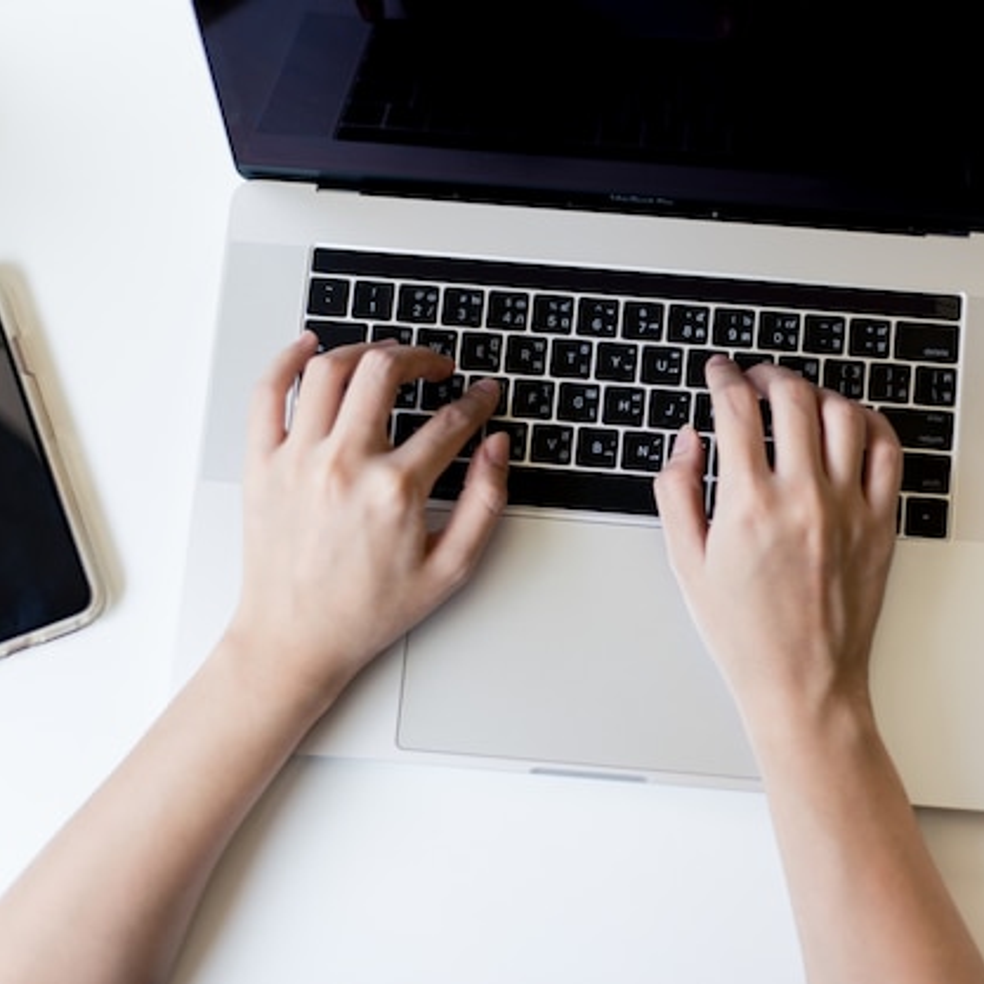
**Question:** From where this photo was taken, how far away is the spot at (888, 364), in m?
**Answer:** 0.884 m.

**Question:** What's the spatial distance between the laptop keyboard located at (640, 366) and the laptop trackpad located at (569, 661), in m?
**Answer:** ~0.126 m

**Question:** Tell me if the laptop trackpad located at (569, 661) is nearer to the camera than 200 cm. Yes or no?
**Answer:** Yes.

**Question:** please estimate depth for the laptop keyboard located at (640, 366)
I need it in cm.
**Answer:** The camera is 88.4 cm from the laptop keyboard located at (640, 366).

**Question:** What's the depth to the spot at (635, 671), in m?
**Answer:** It's about 0.867 m away.

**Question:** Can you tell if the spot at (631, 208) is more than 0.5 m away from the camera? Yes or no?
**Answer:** Yes.

